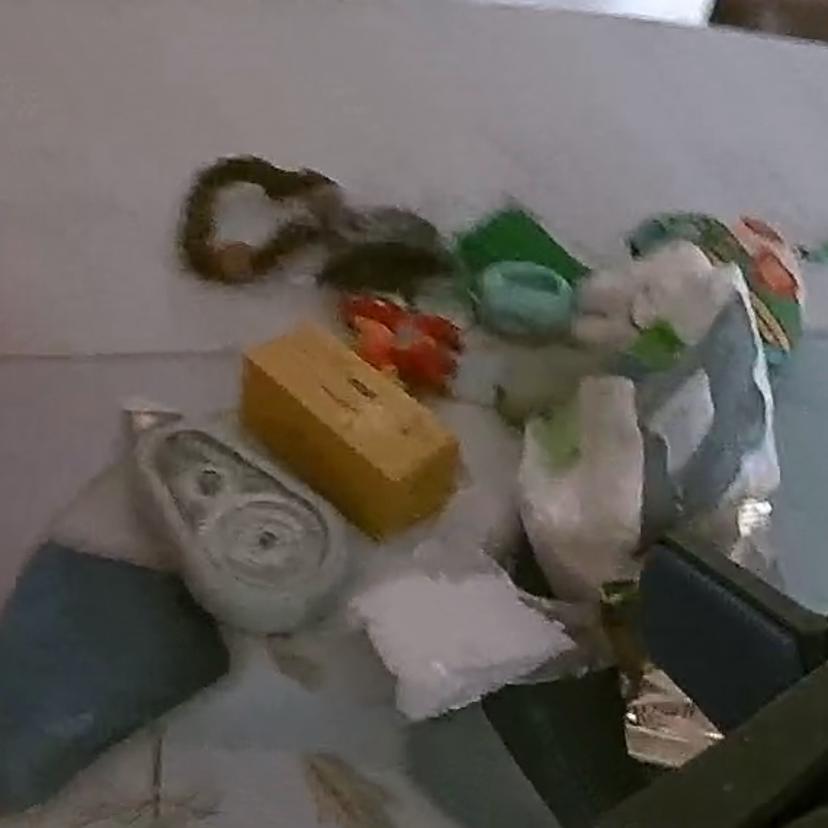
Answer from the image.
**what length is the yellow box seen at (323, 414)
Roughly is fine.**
Approximately 3 inches.

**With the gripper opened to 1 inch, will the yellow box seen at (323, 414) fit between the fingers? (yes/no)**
No.

